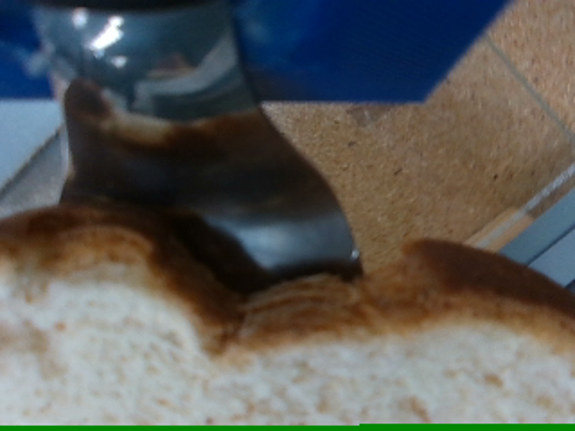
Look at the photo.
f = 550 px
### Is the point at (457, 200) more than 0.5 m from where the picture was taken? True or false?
False.

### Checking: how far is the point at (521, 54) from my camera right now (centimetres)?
Depth: 23.6 cm.

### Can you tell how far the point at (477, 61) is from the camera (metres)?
About 0.237 m from the camera.

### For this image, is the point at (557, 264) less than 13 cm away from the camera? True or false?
False.

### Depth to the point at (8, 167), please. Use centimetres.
About 24.9 cm from the camera.

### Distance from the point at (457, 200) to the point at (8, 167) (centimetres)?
Best guess: 20.4 cm.

